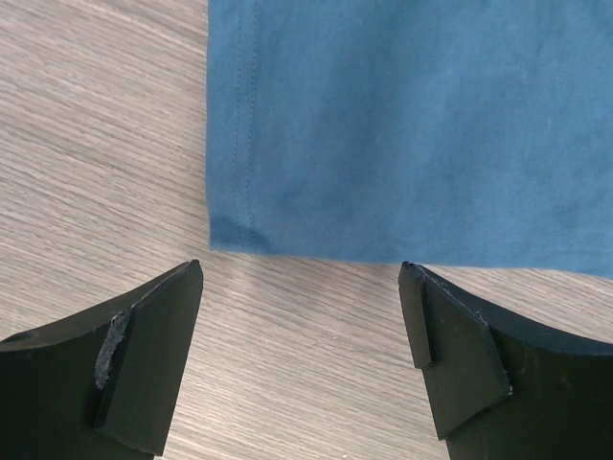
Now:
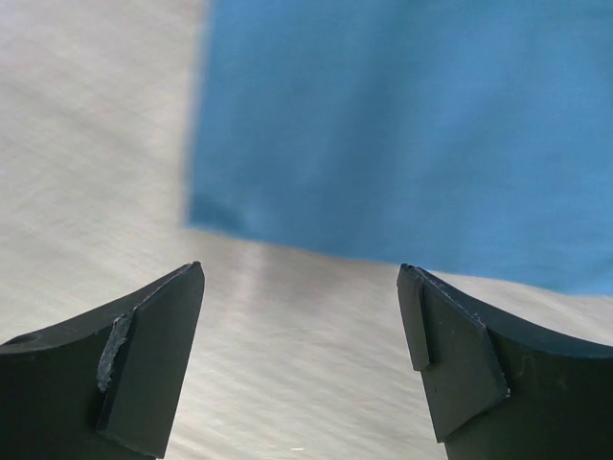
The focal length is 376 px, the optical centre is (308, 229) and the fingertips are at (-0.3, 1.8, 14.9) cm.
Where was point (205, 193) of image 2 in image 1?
[219, 212]
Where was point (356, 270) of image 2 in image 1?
[377, 274]
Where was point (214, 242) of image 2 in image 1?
[236, 262]
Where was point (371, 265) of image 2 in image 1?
[391, 269]
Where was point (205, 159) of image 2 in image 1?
[217, 180]
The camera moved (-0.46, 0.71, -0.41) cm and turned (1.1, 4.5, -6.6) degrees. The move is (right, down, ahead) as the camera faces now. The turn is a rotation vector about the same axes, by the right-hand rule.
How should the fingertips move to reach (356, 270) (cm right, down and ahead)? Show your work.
Same point in image 1: (377, 274)
Lens distortion: small
Without the rotation = (377, 274) rotated by (-1.1, -4.5, 6.6) degrees = (341, 287)
Shift in y = 287 - 270 = 17 px
Pixels from centre = 287 - 229 = 58 px
Depth = (focal length × move down - pixels from centre × move ahead) / shift = (376 × 0.71 - 58 × (-0.41)) / 17 = (266.96 - (-23.78)) / 17 = 290.74 / 17 = 17.1 cm
Right of the camera = (x - centre x) × depth / focal length = (356 - 308) × 17.1 / 376 = 2.2 cm
Down from the camera = (y - centre y) × depth / focal length = (270 - 229) × 17.1 / 376 = 1.9 cm
From the fingertips = (right, down, depth) - fingertips = (2.2, 1.9, 17.1) - (-0.3, 1.8, 14.9) = (2.5, 0.1, 2.2) cm
Between the fingers? maybe
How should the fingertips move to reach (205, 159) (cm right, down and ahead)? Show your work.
Same point in image 1: (217, 180)
Lens distortion: small
Without the rotation = (217, 180) rotated by (-1.1, -4.5, 6.6) degrees = (191, 174)
Shift in y = 174 - 159 = 15 px
Pixels from centre = 174 - 229 = -55 px
Depth = (focal length × move down - pixels from centre × move ahead) / shift = (376 × 0.71 - (-55) × (-0.41)) / 15 = (266.96 - 22.55) / 15 = 244.41 / 15 = 16.3 cm
Right of the camera = (x - centre x) × depth / focal length = (205 - 308) × 16.3 / 376 = -4.5 cm
Down from the camera = (y - centre y) × depth / focal length = (159 - 229) × 16.3 / 376 = -3.0 cm
From the fingertips = (right, down, depth) - fingertips = (-4.5, -3.0, 16.3) - (-0.3, 1.8, 14.9) = (-4.2, -4.8, 1.4) cm
Between the fingers? no
